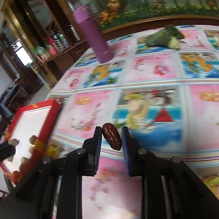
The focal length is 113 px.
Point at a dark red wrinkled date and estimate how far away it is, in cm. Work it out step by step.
Location: (112, 136)
Edges: (104, 123), (120, 149)
Size in pixels = √((120 − 104)² + (149 − 123)²) = 31 px
Actual size ≈ 3.5 cm
Distance from the camera = focal length × actual size / size in pixels = 113 × 3.5 / 31 = 12.8 cm
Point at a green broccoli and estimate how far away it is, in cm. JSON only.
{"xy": [164, 36], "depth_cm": 27.8}
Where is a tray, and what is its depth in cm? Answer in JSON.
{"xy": [46, 127], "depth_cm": 23.9}
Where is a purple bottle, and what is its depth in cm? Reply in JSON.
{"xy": [93, 38], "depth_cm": 33.3}
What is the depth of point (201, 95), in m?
0.15
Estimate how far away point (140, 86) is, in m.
0.23
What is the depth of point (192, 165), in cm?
9.7
